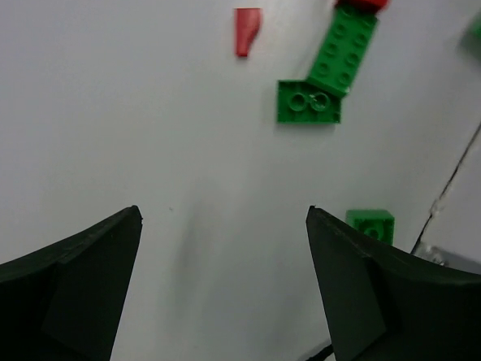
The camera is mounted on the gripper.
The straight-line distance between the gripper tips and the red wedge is 151 mm.
